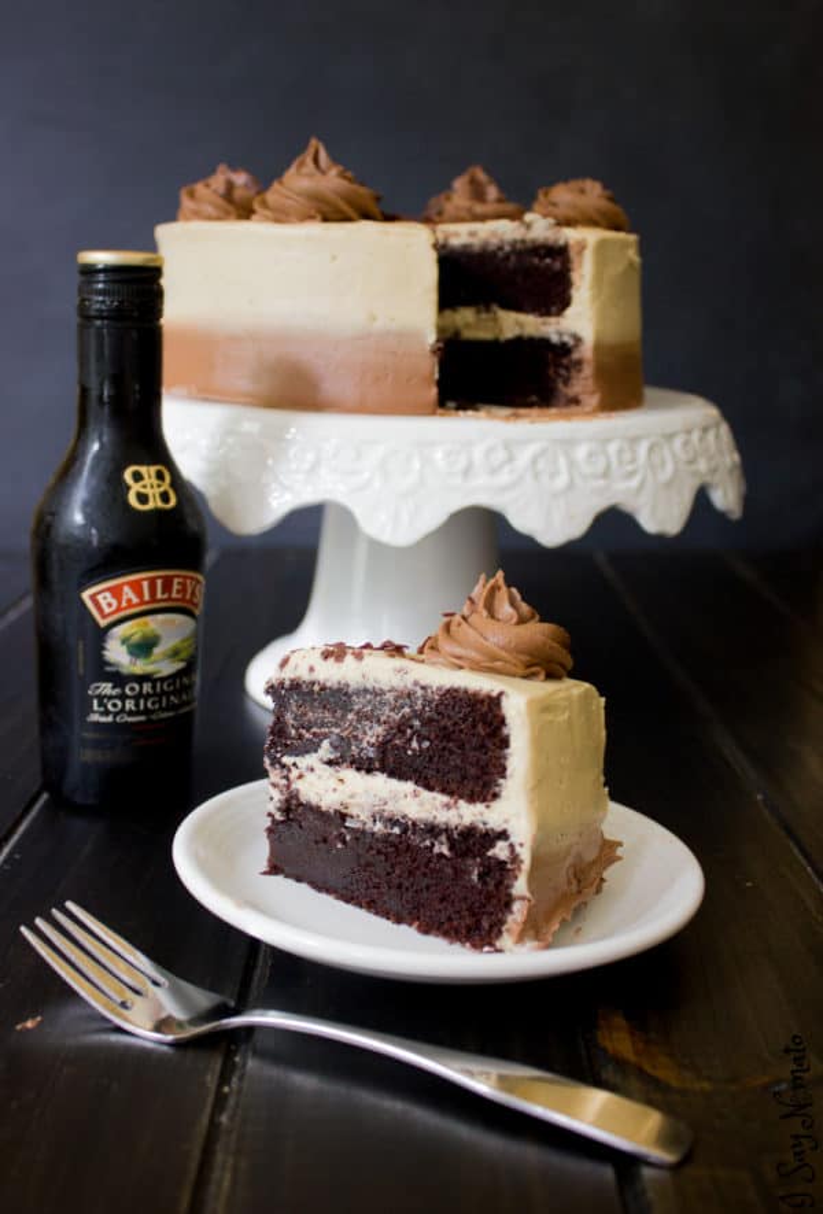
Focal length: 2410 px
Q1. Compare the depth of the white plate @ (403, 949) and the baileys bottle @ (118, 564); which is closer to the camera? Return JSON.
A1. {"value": "white plate"}

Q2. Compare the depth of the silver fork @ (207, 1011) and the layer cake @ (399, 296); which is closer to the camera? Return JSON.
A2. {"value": "silver fork"}

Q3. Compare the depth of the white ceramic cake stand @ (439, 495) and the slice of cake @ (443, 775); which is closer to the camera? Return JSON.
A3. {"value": "slice of cake"}

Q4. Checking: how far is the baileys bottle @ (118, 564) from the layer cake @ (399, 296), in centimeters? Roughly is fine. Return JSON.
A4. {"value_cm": 18}

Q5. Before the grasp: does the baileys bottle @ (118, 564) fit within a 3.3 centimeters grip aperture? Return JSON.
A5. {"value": false}

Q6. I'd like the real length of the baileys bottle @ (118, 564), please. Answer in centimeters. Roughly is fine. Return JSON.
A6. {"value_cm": 18}

